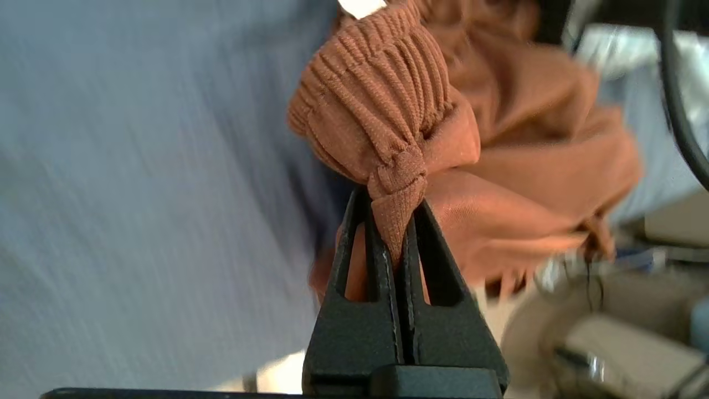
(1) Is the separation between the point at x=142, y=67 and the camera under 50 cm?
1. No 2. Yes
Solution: 2
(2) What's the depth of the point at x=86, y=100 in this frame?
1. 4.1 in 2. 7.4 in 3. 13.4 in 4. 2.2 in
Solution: 2
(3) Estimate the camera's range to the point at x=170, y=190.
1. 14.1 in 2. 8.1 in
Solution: 2
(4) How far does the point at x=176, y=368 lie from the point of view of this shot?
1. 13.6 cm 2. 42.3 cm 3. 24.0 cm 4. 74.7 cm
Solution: 3
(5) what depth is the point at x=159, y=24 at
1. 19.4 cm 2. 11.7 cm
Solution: 1
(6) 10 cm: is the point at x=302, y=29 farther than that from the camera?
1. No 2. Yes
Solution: 2
